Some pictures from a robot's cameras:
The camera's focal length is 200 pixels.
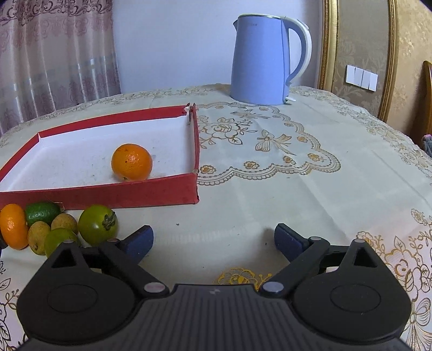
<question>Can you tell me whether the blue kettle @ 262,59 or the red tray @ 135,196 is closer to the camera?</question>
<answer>The red tray.</answer>
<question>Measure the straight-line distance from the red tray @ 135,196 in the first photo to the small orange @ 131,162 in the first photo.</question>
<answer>3.6cm.</answer>
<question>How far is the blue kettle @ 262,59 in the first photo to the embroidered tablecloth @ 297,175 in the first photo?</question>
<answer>32.1cm.</answer>
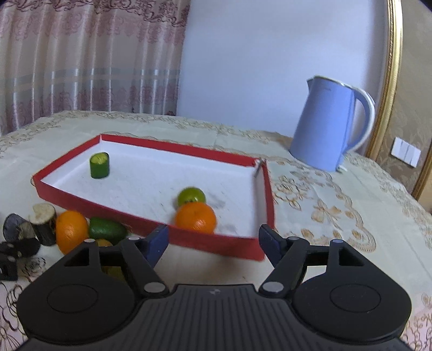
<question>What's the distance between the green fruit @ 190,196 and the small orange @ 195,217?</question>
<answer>4.2cm.</answer>
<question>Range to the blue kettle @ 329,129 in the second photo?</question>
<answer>41.9cm.</answer>
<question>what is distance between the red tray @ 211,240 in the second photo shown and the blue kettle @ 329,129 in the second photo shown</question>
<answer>40.7cm.</answer>
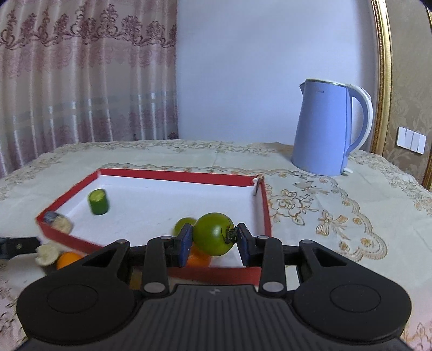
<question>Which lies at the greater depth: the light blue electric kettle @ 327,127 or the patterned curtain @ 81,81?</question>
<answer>The patterned curtain.</answer>
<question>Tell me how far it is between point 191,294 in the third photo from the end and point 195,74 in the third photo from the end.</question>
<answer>116.0cm.</answer>
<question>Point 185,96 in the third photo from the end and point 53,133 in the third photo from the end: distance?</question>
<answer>34.0cm.</answer>
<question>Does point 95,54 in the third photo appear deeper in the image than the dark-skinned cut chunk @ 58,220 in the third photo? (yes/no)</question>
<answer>Yes.</answer>
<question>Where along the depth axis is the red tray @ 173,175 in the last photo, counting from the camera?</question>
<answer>34.7cm.</answer>
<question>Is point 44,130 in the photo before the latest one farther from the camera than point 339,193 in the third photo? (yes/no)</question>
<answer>Yes.</answer>
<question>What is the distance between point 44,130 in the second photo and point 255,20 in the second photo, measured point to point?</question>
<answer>114.5cm.</answer>
